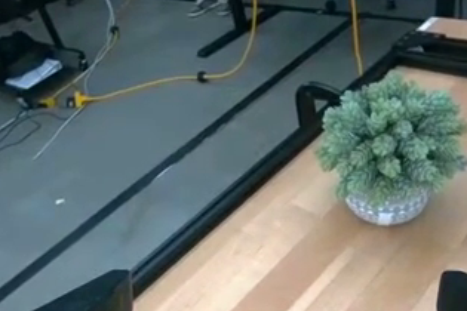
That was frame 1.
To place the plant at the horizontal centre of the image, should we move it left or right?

left

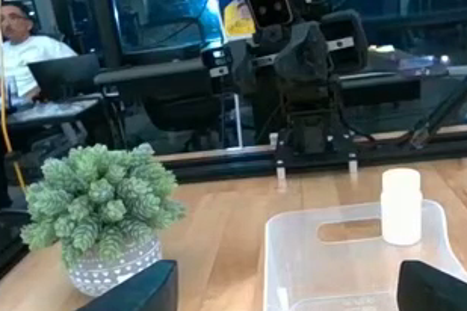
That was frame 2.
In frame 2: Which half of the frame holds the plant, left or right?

left

